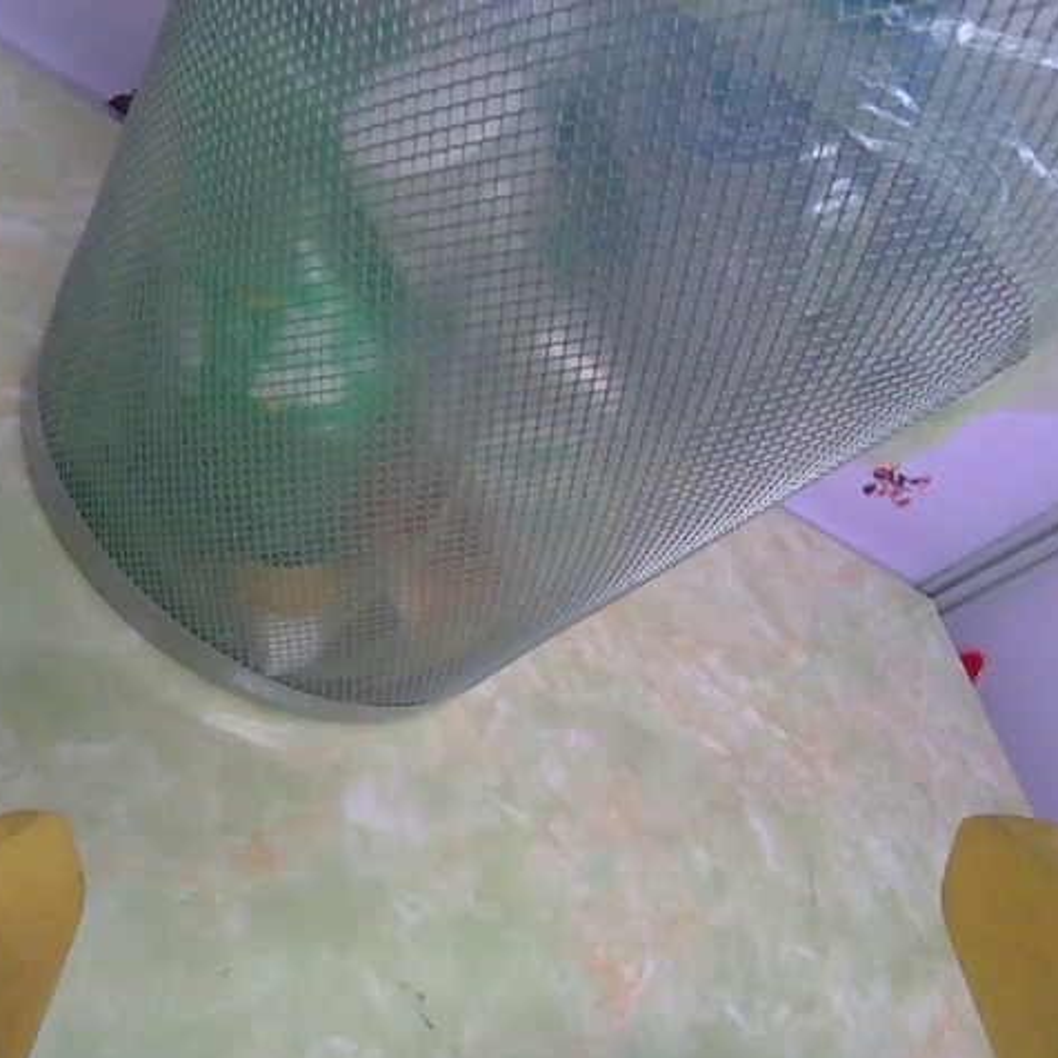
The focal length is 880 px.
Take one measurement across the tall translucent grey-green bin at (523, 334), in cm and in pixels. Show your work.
True span: about 27.1 cm
Edges: (38, 358), (1019, 358)
Span in the image = 1019 - 38 = 981 px
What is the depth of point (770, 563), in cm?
61.8
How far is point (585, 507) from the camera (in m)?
0.23
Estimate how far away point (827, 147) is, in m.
0.15
